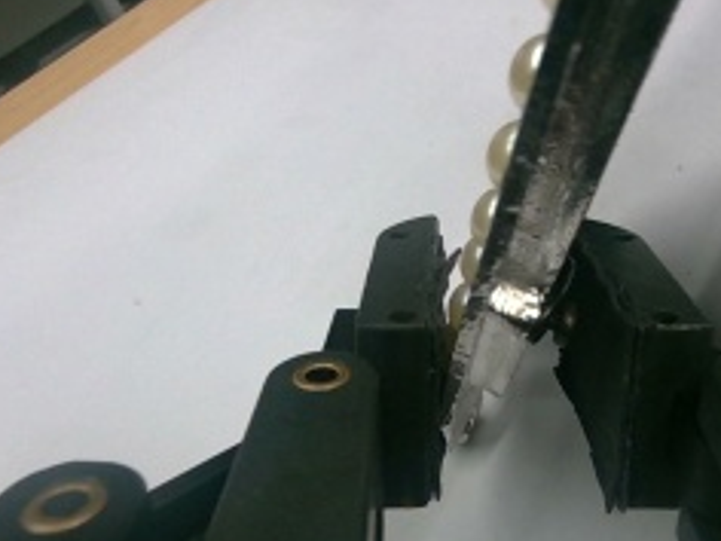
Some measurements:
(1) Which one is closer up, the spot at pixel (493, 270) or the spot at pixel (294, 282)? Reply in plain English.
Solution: Of the spot at pixel (493, 270) and the spot at pixel (294, 282), nearest the camera position is the spot at pixel (493, 270).
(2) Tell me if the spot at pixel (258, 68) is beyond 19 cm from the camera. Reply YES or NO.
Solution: YES.
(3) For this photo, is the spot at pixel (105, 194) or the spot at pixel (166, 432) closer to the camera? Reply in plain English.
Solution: Between the spot at pixel (105, 194) and the spot at pixel (166, 432), the lens is nearest to the spot at pixel (166, 432).
